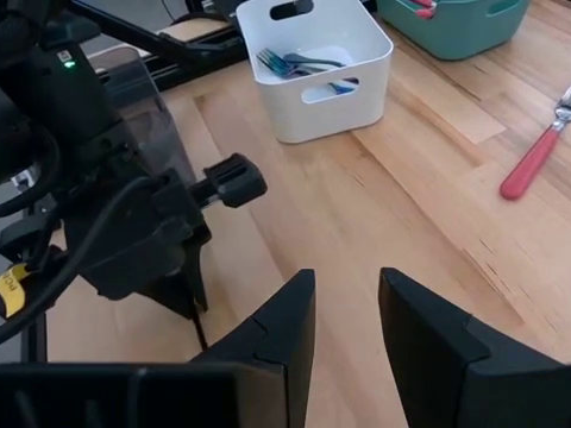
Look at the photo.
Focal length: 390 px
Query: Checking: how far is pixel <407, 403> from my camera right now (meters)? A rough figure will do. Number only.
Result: 0.08
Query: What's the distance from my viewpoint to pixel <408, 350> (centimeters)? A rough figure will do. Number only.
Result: 8
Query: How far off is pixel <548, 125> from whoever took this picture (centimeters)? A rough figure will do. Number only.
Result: 37
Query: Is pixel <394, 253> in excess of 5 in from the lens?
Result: Yep
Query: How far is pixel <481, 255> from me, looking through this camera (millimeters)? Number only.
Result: 301
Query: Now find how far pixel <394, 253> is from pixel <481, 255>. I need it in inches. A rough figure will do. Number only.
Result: 3
